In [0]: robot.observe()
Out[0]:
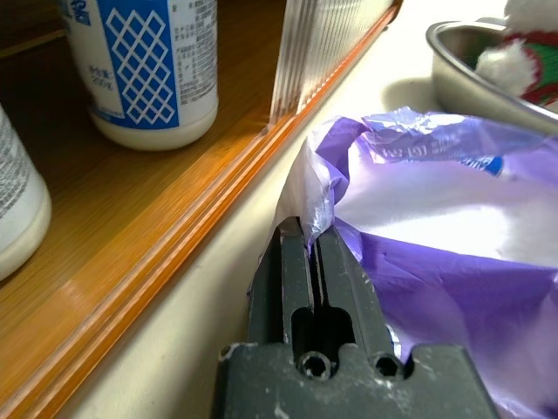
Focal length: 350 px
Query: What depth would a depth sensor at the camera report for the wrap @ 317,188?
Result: 3.7 inches.
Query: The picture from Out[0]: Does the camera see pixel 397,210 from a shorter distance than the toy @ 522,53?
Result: Yes.
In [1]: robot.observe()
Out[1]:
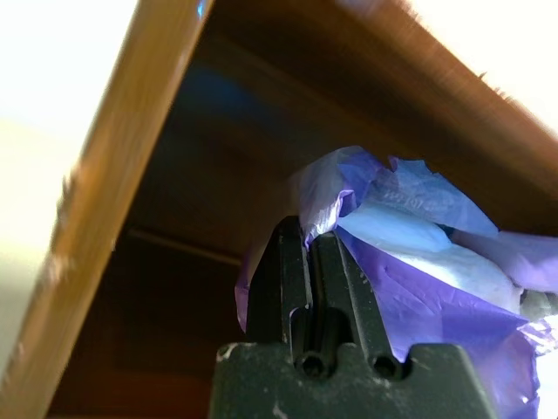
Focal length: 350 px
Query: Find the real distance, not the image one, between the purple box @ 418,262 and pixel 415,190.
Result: 1.2 inches.
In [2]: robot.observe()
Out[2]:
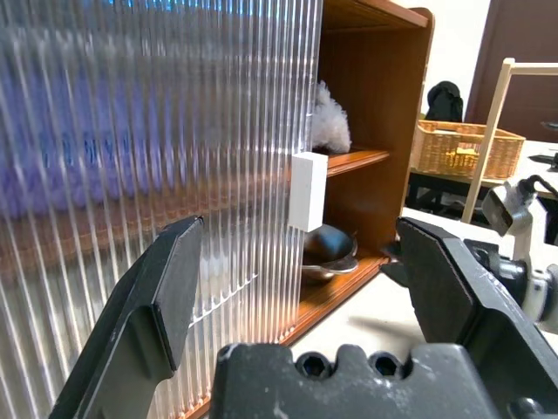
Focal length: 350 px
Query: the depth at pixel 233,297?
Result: 9.7 inches.
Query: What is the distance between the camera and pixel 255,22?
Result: 7.8 inches.
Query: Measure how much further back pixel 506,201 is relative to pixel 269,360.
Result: 10.5 inches.
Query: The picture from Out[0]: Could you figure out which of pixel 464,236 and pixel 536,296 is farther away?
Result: Pixel 464,236.
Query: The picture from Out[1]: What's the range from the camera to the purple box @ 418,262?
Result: 4.7 inches.
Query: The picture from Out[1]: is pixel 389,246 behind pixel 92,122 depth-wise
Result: Yes.
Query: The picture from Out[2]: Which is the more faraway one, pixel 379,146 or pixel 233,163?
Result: Pixel 379,146.
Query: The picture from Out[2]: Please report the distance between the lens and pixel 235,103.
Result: 8.0 inches.
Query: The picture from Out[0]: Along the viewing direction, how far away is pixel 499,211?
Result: 5.4 inches.
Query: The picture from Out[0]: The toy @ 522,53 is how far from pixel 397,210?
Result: 5.7 inches.
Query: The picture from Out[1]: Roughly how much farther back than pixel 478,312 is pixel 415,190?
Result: 0.8 inches.
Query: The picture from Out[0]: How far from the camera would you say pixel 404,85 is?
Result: 10.4 inches.
